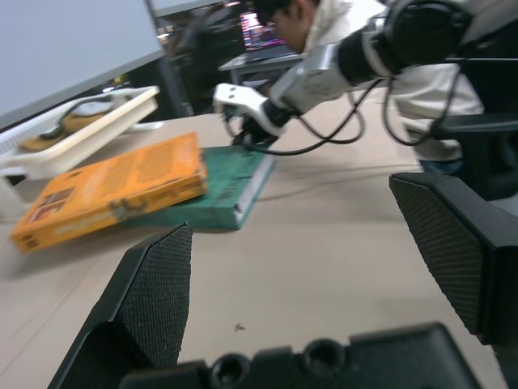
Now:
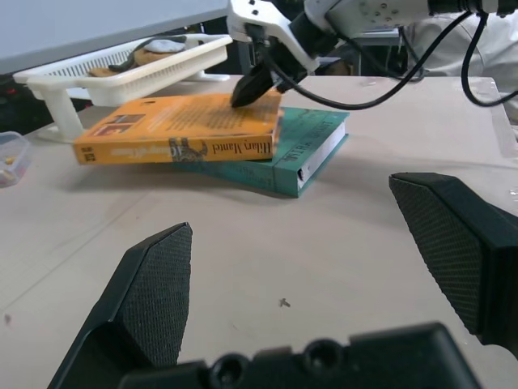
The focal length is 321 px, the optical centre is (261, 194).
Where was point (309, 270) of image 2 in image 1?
[257, 293]
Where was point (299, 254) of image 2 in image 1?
[247, 281]
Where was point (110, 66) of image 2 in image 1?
[40, 136]
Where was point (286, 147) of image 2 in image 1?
[221, 186]
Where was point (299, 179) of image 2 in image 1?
[238, 212]
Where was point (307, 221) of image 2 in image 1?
[249, 250]
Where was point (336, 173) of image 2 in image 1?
[269, 199]
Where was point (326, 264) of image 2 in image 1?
[270, 285]
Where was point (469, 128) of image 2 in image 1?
[375, 133]
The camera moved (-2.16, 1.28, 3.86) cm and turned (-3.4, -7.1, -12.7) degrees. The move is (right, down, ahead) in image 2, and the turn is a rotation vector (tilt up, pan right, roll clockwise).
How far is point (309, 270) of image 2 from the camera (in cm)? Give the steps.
Same point in image 1: (257, 293)
Lens distortion: small
Corrected for the turn = (257, 293) rotated by (3.4, 7.1, 12.7) degrees = (277, 274)
Shift in x = 277 - 309 = -32 px
Pixels from centre = 277 - 261 = 16 px
Depth = (focal length * move right - pixels from centre * move ahead) / shift = (321 * (-2.16) - 16 * 3.86) / (-32) = (-693.36 - 61.76) / (-32) = -755.12 / (-32) = 23.6 cm
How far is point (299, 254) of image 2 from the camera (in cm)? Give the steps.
Same point in image 1: (247, 281)
Lens distortion: small
Corrected for the turn = (247, 281) rotated by (3.4, 7.1, 12.7) degrees = (270, 260)
Shift in x = 270 - 299 = -29 px
Pixels from centre = 270 - 261 = 9 px
Depth = (focal length * move right - pixels from centre * move ahead) / shift = (321 * (-2.16) - 9 * 3.86) / (-29) = (-693.36 - 34.74) / (-29) = -728.1 / (-29) = 25.1 cm
